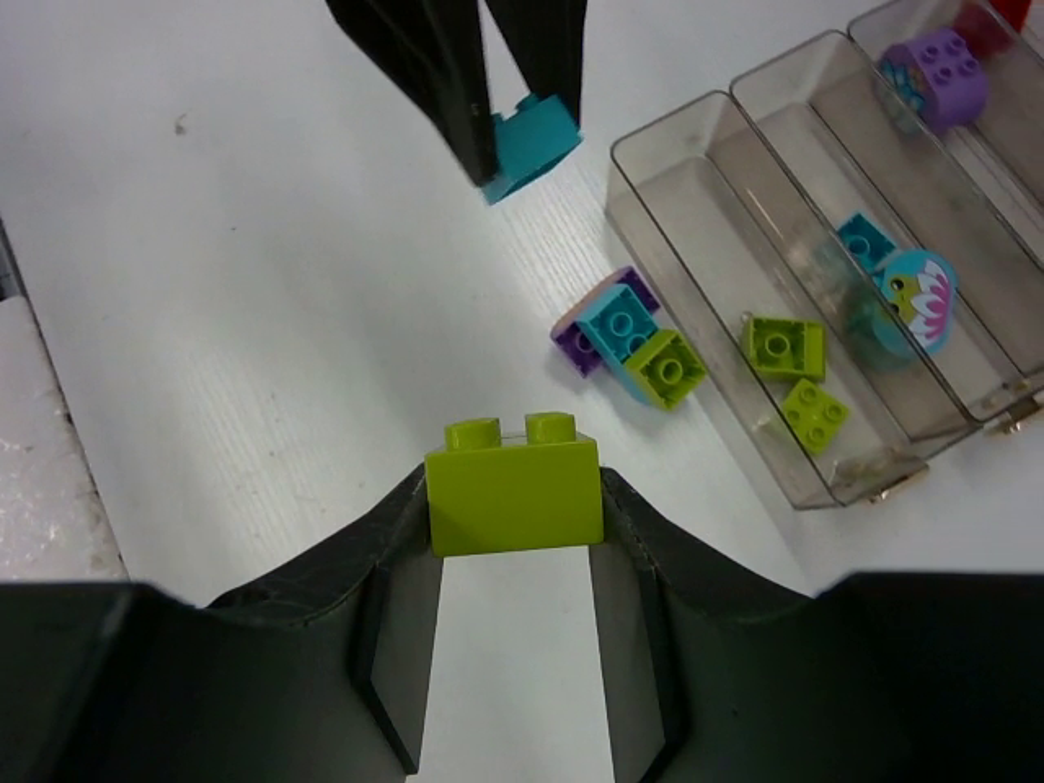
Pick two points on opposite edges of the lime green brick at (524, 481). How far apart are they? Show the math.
Actual span ≈ 3.1 cm
Opposite edges: (428, 490), (599, 475)
Apparent span = √((599 − 428)² + (490 − 475)²) = 172 px
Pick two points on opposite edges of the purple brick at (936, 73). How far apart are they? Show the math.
Actual span ≈ 6.0 cm
Opposite edges: (910, 40), (973, 119)
Apparent span = √((973 − 910)² + (119 − 40)²) = 101 px
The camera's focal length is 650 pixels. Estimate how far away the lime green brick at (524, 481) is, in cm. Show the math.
Depth = focal length × actual span / apparent span = 650 × 3.1 / 172 = 11.7 cm
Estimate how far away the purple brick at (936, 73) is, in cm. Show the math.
Depth = focal length × actual span / apparent span = 650 × 6.0 / 101 = 38.6 cm
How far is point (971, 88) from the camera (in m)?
0.371
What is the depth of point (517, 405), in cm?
38.4
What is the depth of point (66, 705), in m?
0.032
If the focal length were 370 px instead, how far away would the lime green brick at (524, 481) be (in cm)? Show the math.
Depth = focal length × actual span / apparent span = 370 × 3.1 / 172 = 6.7 cm
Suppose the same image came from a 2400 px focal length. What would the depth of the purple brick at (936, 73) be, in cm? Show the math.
Depth = focal length × actual span / apparent span = 2400 × 6.0 / 101 = 142.6 cm
